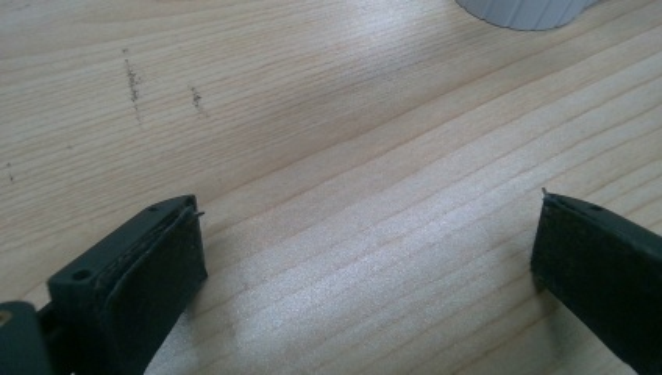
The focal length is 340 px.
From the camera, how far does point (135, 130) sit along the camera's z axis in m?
0.116

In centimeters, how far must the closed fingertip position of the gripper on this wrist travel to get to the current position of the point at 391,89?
4.6

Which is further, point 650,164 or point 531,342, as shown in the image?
point 650,164

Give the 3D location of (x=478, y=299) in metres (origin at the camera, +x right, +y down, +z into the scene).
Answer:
(0.039, 0.030, 0.090)

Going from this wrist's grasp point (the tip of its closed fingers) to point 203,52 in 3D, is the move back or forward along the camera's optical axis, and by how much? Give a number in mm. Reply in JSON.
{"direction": "forward", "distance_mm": 19}

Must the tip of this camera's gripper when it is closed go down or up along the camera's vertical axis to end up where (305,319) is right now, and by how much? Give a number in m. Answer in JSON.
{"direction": "down", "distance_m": 0.027}

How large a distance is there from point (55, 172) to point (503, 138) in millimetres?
147

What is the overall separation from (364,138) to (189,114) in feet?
0.202

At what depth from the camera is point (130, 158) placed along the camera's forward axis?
0.363 ft

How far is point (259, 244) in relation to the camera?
0.320 feet

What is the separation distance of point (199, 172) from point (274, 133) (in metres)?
0.027

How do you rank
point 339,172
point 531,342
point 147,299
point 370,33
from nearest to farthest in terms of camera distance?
point 147,299
point 531,342
point 339,172
point 370,33

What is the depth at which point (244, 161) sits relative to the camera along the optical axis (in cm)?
11.0

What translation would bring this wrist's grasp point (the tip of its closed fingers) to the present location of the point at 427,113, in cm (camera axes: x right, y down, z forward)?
(2.4, -3.3, 0.4)

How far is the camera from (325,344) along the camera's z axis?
0.281 ft

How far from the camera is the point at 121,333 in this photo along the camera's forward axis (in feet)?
0.188

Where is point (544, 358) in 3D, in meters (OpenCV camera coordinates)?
(0.053, 0.043, 0.084)

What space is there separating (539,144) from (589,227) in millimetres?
51

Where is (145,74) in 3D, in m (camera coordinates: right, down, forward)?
(-0.070, -0.043, 0.127)

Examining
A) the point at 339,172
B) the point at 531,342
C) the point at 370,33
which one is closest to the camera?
the point at 531,342

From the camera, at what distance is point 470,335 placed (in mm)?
86

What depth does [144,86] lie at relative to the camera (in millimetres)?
124

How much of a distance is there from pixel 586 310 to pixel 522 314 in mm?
19

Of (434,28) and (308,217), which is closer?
(308,217)

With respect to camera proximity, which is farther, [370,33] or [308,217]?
[370,33]

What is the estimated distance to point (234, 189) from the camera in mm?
105

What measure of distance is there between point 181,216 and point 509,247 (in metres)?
0.087
